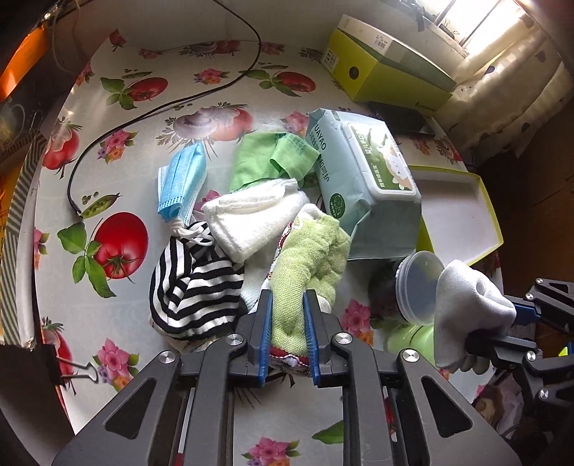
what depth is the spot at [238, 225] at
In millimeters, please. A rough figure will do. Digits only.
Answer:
151
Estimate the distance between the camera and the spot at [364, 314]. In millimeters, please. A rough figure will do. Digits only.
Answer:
210
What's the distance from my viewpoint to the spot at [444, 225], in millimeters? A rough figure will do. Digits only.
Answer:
278
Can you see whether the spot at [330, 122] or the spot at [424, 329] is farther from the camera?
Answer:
spot at [330, 122]
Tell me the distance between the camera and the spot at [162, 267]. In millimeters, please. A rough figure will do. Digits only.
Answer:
139
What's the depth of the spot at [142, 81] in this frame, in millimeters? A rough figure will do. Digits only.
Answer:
231
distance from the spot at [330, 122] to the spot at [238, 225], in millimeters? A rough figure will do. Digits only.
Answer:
147
